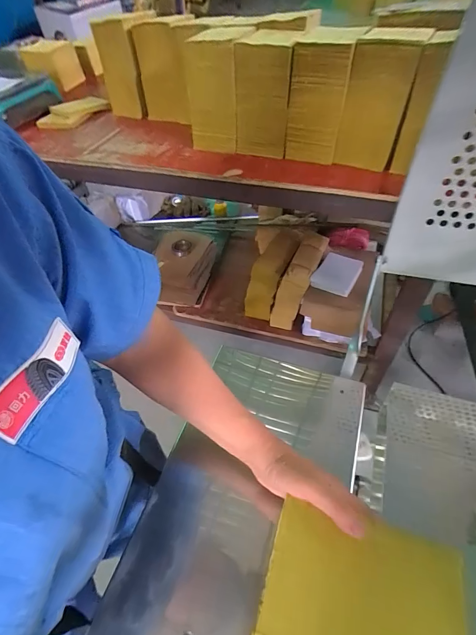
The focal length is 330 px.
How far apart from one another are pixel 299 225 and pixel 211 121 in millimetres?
427

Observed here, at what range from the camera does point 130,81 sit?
36.18 inches

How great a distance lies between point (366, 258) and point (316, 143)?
41.9 cm

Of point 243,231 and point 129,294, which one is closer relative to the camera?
point 129,294

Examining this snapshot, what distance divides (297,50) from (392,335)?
723 millimetres

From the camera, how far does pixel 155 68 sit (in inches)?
36.63

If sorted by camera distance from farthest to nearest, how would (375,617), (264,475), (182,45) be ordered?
(182,45) > (264,475) > (375,617)

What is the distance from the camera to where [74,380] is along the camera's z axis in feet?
0.72

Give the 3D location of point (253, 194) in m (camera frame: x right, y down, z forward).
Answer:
(0.037, -0.283, 0.759)

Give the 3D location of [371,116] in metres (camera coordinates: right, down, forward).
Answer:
(0.283, -0.426, 0.700)

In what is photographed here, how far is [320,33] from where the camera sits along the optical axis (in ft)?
2.22

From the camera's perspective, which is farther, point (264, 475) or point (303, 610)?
point (264, 475)

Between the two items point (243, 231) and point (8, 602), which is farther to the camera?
point (243, 231)

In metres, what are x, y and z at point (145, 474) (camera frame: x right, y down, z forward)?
(-0.135, 0.230, 0.486)

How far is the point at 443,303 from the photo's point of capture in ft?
4.62

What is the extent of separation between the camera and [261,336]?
112.0cm

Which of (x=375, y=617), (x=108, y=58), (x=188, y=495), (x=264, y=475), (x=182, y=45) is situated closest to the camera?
(x=375, y=617)

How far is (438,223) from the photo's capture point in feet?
1.75

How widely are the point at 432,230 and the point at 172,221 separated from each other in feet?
3.89

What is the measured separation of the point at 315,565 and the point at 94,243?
1.130 ft

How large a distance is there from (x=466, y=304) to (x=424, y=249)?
1005 millimetres

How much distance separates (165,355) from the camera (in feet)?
1.18

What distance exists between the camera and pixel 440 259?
552 millimetres
